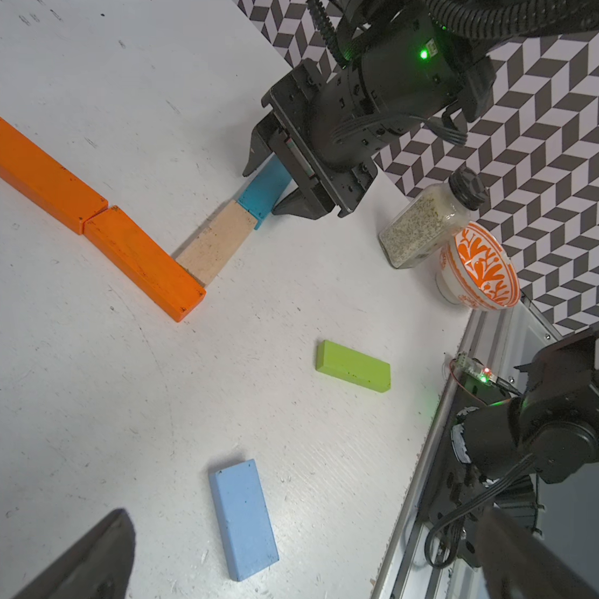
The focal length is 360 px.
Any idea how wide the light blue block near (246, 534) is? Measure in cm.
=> about 3.1 cm
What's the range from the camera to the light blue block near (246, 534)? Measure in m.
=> about 0.222 m
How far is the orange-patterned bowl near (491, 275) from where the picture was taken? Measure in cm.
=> about 45.8 cm
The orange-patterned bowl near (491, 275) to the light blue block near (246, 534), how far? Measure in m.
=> about 0.406 m
